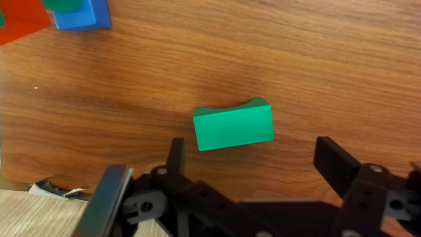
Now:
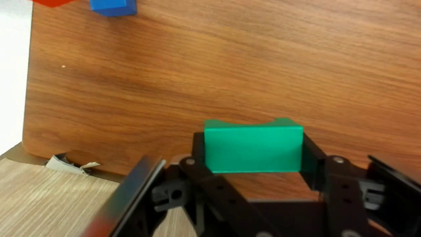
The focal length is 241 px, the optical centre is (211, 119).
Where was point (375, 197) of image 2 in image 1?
on the gripper
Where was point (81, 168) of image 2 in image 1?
[65, 196]
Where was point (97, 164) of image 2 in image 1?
[82, 189]
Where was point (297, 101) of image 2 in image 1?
[292, 115]
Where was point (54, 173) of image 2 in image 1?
[37, 200]
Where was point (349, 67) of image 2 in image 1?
[349, 77]
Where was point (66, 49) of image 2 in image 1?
[37, 69]
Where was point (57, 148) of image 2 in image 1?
[39, 174]
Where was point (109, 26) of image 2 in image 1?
[82, 42]
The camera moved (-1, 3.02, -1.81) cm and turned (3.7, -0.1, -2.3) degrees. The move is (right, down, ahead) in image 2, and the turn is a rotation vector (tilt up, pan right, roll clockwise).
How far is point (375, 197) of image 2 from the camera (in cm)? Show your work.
Match in image 1: it moves with the camera, so can't triangulate
Depth ≈ 11.5 cm
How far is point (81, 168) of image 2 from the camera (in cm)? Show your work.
Match in image 1: (65, 196)
Lens distortion: small
Without the rotation = (65, 196) rotated by (-3.7, 0.1, 2.3) degrees = (59, 207)
Disparity in y = 207 − 168 = 39 px
Pixels from centre = 207 − 119 = 88 px
Depth = (focal length × move down − pixels from centre × move ahead) ÷ disparity = (241 × 3.02 − 88 × (-1.81)) ÷ 39 = (727.82 − (-159.28)) ÷ 39 = 887.1 ÷ 39 = 22.7 cm
